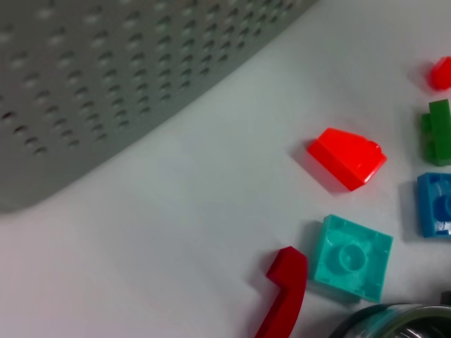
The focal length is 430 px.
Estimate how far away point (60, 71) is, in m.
0.12
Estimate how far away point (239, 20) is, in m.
0.16
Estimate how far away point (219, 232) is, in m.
0.20
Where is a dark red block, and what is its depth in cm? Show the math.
Location: (353, 158)
Edge pixels: (325, 132), (372, 175)
Size in the image = sqrt((372 - 325)^2 + (175 - 132)^2) = 64 px
Actual size: about 3.1 cm
Distance = focal length * actual size / size in the image = 430 * 3.1 / 64 = 20.8 cm
